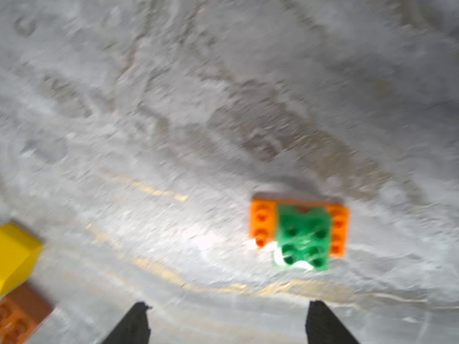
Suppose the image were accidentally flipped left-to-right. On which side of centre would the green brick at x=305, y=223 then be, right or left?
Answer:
left
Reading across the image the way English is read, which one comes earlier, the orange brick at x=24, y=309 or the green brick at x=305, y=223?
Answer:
the orange brick
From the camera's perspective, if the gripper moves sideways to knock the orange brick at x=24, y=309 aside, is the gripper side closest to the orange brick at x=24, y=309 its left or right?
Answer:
left
